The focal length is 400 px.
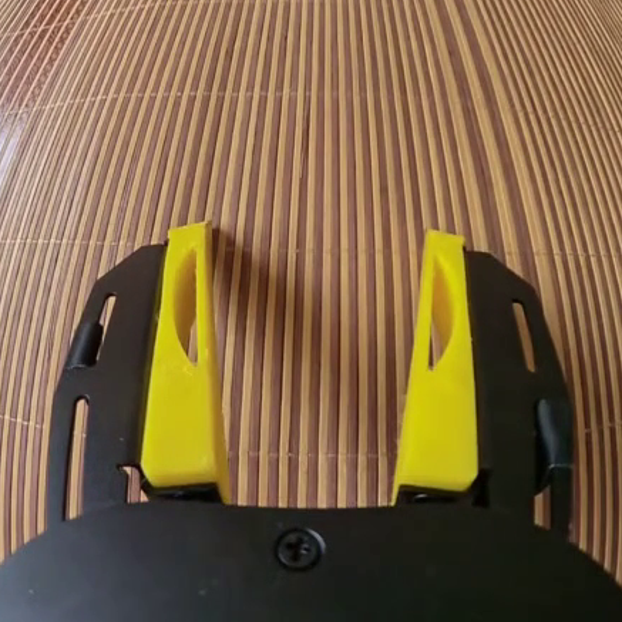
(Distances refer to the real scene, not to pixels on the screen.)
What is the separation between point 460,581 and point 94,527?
5.4 centimetres

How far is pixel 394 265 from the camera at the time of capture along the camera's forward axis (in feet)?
0.542

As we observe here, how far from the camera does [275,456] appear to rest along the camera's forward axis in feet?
0.484

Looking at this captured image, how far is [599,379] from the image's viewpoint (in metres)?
0.154

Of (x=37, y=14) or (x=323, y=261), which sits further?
(x=37, y=14)

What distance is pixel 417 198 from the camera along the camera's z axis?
0.567 feet

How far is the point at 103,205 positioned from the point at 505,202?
19.2 centimetres

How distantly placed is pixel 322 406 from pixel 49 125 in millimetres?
205

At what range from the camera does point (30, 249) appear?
0.537ft

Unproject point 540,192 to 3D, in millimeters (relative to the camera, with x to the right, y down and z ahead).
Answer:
(116, -56, 176)

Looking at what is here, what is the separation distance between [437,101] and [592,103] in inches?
4.50

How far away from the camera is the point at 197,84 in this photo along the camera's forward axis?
18.6 centimetres

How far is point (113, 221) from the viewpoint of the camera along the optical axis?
0.550 feet

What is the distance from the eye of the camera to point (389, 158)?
177mm

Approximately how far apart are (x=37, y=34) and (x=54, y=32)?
0.016 metres

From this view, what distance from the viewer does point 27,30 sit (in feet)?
0.658

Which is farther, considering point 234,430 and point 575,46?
point 575,46

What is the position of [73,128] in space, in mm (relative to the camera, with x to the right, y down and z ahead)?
(-130, -93, 179)

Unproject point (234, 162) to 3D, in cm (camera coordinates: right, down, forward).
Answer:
(-3.6, -6.8, 17.5)

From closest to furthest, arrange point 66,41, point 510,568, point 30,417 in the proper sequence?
point 510,568 → point 30,417 → point 66,41

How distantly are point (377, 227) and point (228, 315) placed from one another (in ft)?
0.240

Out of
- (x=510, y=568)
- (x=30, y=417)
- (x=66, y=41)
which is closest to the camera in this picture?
(x=510, y=568)

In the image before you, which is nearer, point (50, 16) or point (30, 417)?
point (30, 417)
